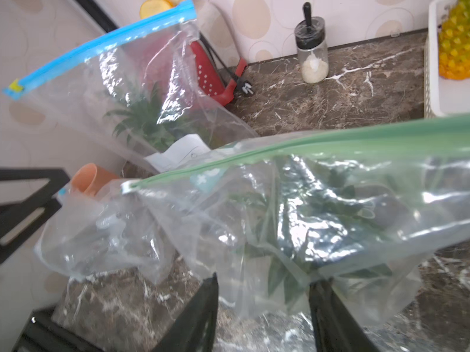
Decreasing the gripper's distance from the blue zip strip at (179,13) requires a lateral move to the left.
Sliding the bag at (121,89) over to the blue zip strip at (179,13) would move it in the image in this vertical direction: up.
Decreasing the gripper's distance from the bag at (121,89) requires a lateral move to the left.
